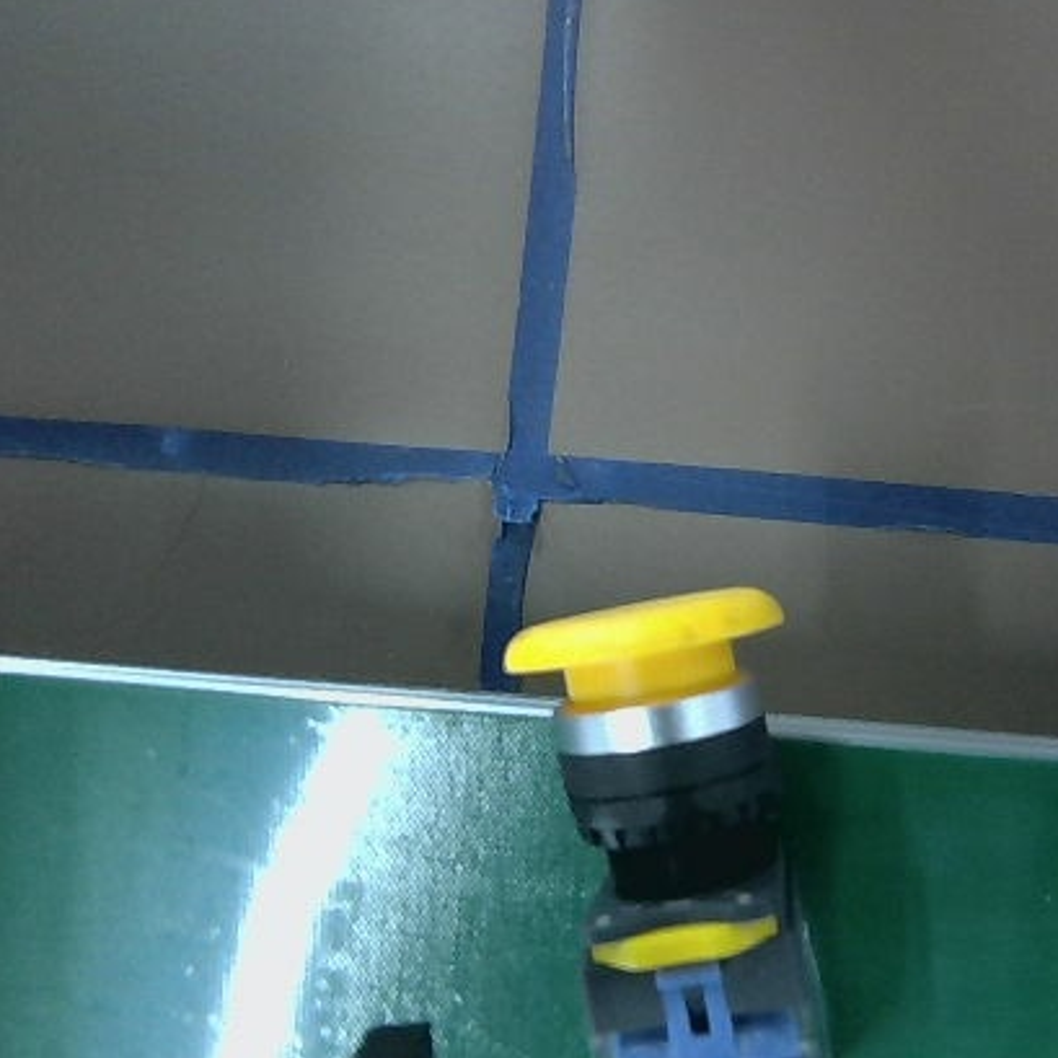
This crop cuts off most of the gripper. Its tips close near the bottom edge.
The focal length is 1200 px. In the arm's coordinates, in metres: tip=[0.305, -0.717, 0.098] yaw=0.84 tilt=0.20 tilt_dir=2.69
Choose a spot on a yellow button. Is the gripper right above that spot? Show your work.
Yellow button: pixel (660, 842)
Going straight down, the gripper lands at: (791, 1017)
Gap right in the image ~ -0.018 m
Gap up in the image ~ 0.026 m
Image right, in the arm's axes = (cos(yaw), sin(yaw)) = (cos(0.84), sin(0.84)) = (0.667, 0.745)
Image up, in the arm's axes = (-sin(yaw), cos(yaw)) = (-0.745, 0.667)
Move = gap right * image right + gap up * image up = -0.018 * (0.667, 0.745) + 0.026 * (-0.745, 0.667) = (-0.031, 0.004) m
Goal = tip + move = (0.305, -0.717) + (-0.031, 0.004) = (0.274, -0.713) m
Distance to move = sqrt((-0.031)**2 + 0.004**2) = 0.031 m
Lined up (within 0.02 m)? 0.031 >= 0.02, so no
